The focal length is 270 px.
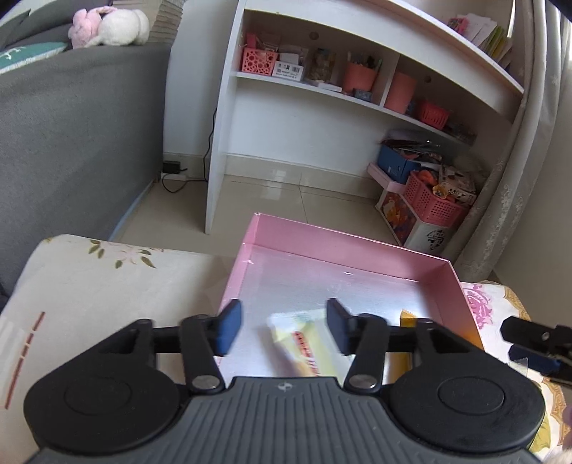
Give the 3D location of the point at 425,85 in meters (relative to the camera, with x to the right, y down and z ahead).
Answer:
(0.585, -0.644, 0.836)

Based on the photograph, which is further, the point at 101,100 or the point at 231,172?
the point at 231,172

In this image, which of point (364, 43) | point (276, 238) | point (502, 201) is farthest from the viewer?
point (364, 43)

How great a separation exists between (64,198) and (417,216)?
1011mm

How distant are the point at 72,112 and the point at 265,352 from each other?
1.592 ft

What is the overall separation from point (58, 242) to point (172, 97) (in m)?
0.790

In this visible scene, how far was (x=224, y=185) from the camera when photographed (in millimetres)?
1020

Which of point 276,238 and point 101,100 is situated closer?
point 276,238

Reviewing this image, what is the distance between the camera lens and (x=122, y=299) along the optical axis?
0.207 m

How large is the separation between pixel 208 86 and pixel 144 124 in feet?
0.959

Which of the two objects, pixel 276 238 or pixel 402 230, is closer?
pixel 276 238

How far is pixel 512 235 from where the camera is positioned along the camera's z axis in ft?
2.332

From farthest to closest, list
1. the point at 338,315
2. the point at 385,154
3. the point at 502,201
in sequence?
the point at 385,154, the point at 502,201, the point at 338,315

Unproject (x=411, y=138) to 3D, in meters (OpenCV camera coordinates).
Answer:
(0.539, -0.440, 0.966)

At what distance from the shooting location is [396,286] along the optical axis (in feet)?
0.992

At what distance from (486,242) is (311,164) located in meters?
0.763

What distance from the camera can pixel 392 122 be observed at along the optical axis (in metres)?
0.979

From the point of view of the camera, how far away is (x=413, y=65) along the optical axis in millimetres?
786

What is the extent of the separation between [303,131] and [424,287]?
2.838 ft

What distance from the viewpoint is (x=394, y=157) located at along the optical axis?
0.954 m

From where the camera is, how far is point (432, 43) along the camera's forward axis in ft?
1.426

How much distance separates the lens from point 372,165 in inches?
42.62

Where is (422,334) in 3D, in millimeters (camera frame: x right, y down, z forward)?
(49, 33, 81)
